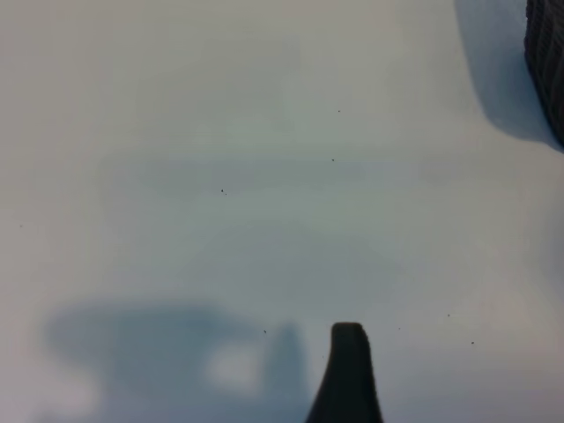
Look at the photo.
Operator: What distance separates the point at (307, 285) from the point at (380, 113)? Use inches.
Robot: 6 in
Operator: Tell me the distance from the camera to the point at (465, 251). Use inches.
Robot: 11 in
Operator: Tell me the distance from the viewpoint to the point at (236, 192). Use inches.
Robot: 12 in
Operator: What's the camera's distance to the point at (480, 137)? Use inches.
Robot: 13 in
Operator: What's the camera depth reading for the point at (380, 113)? Use inches.
Robot: 13 in
Operator: Distance of the point at (307, 285) from the lens? Use inches.
Robot: 11 in
